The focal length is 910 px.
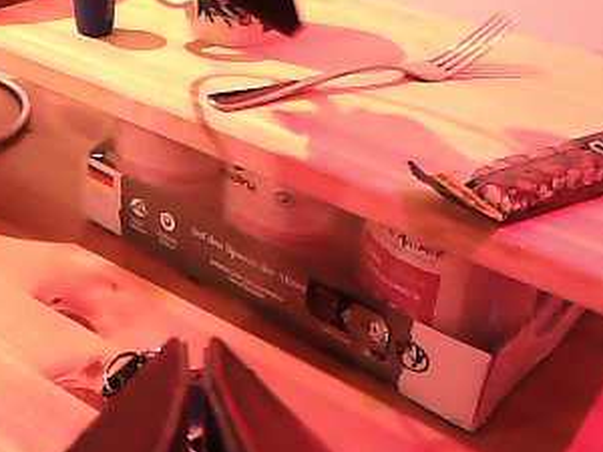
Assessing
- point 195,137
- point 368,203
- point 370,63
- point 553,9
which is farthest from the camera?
point 553,9

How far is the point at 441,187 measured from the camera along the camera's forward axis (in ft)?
1.492

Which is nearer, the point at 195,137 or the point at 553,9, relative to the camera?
the point at 195,137

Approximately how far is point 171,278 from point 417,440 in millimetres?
195

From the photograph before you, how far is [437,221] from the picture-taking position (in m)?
0.447

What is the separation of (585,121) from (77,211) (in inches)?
13.97

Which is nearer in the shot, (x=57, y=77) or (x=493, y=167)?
(x=493, y=167)

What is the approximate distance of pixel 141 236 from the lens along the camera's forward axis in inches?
24.90

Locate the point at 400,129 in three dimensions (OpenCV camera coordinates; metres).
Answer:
(0.055, -0.054, 0.518)

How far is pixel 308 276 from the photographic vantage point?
554 mm

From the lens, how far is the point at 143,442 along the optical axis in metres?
0.098

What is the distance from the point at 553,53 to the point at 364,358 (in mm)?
257

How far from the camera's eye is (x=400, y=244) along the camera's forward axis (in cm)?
50.4

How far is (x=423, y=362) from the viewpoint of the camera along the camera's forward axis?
524 millimetres

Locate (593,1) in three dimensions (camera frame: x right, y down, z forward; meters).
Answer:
(0.230, -0.180, 0.756)

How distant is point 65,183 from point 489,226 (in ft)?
1.249

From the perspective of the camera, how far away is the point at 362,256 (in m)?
0.527
